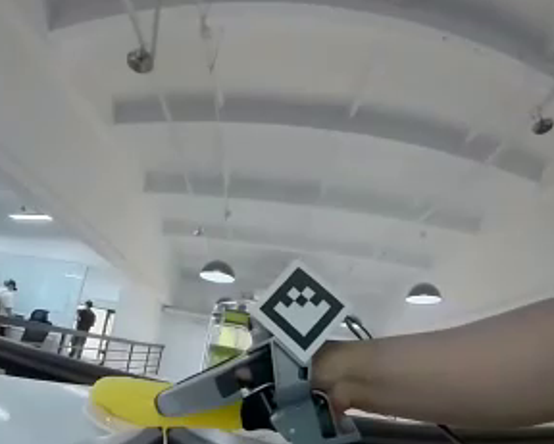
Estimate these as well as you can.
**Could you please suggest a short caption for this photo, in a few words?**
Gripper and arm beneath a white ceiling

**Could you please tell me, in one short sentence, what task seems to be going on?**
A gripper device seems to be handling a smooth yellow object over a white surface.

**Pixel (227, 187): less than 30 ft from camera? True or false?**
true

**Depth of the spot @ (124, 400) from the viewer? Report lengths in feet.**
0.7

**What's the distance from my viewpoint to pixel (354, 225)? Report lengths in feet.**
17.2

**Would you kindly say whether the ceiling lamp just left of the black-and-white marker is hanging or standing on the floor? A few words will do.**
Hanging from the ceiling

